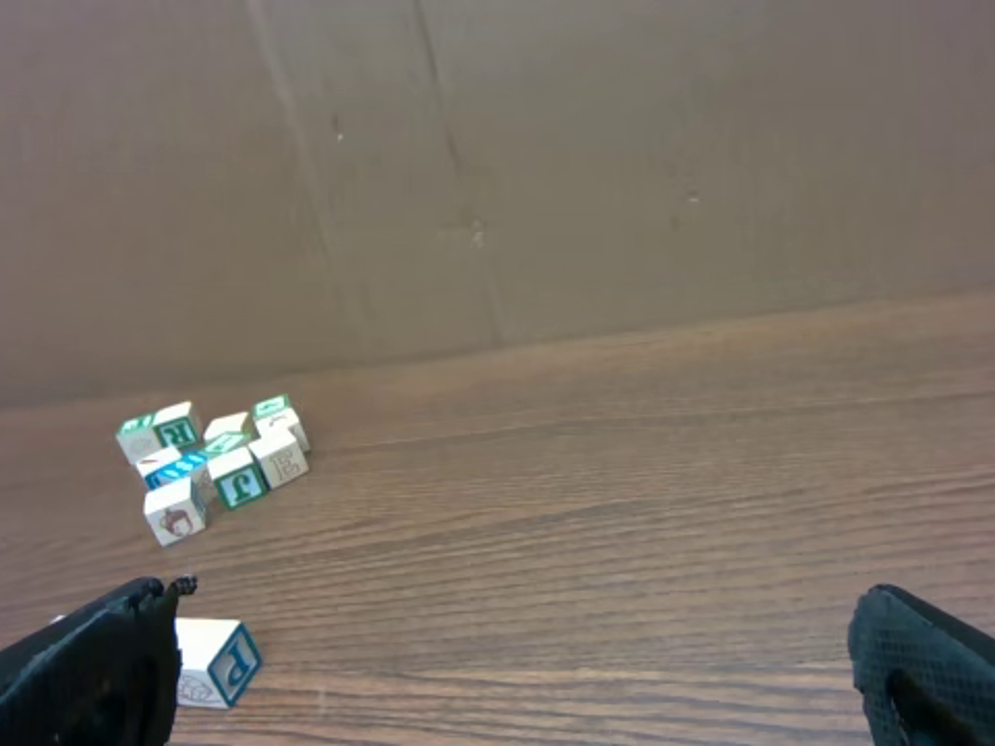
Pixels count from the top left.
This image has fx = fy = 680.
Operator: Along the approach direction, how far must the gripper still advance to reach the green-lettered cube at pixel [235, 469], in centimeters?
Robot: 33.4 cm ahead.
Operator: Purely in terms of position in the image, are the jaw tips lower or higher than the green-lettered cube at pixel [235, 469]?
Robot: The jaw tips are lower in the image.
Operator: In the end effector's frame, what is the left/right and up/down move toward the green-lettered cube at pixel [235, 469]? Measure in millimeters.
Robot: In gripper coordinates, pointing the fingers straight at the green-lettered cube at pixel [235, 469] calls for a shift of 214 mm to the left and 193 mm down.
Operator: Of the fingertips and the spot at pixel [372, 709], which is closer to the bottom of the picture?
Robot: The spot at pixel [372, 709] is nearer the bottom of the picture than the fingertips.
